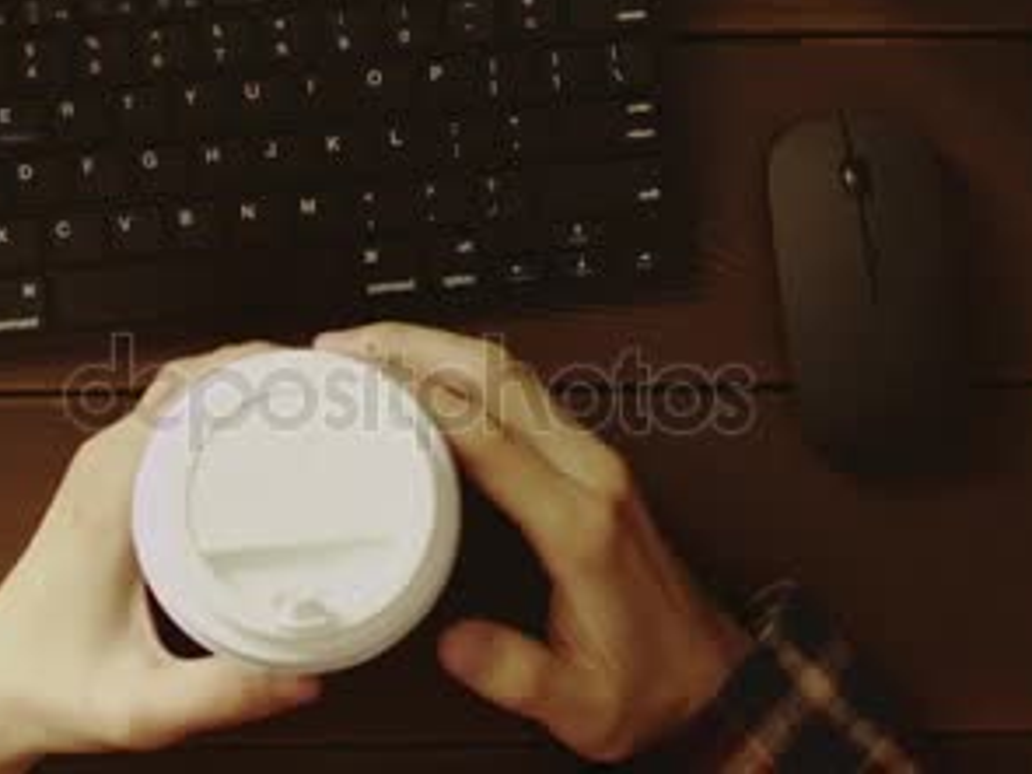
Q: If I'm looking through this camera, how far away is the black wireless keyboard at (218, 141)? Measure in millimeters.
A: The camera is 752 millimeters from the black wireless keyboard at (218, 141).
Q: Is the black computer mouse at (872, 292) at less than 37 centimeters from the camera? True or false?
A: false
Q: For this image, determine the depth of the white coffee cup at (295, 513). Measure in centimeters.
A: That's 65.9 centimeters.
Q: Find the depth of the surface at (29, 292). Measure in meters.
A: Roughly 0.750 meters from the viewpoint.
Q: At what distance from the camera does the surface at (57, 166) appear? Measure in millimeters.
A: That's 749 millimeters.
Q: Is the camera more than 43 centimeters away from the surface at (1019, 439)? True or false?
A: true
